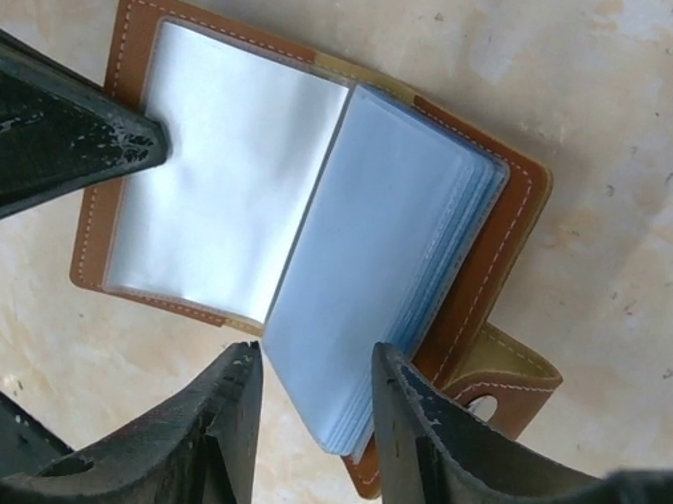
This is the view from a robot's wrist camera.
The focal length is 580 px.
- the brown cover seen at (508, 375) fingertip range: 0.049m
